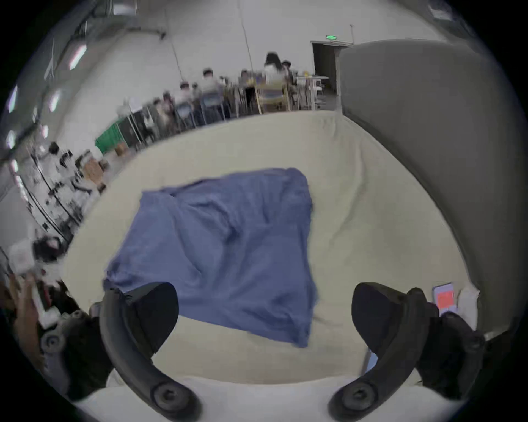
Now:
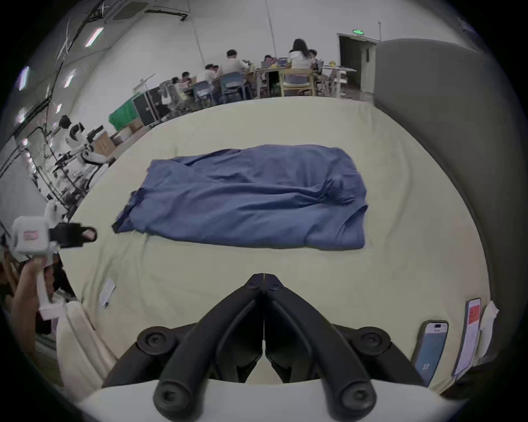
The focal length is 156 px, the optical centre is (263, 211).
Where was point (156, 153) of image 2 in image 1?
[145, 183]
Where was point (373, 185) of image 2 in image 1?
[324, 196]
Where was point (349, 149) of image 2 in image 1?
[305, 166]
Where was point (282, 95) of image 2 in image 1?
[259, 110]
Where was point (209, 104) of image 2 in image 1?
[190, 124]
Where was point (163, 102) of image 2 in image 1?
[146, 124]
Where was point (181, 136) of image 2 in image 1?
[165, 165]
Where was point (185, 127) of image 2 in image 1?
[168, 154]
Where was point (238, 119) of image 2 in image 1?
[214, 146]
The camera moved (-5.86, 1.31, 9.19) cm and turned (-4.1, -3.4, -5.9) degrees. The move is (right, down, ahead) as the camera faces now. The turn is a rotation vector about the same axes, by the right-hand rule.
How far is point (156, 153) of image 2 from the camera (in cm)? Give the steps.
In image 1: (145, 183)
Lens distortion: too large to triangulate
Depth ≈ 60.6 cm
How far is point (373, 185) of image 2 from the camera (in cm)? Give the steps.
In image 1: (324, 196)
Lens distortion: too large to triangulate
Depth ≈ 29.3 cm
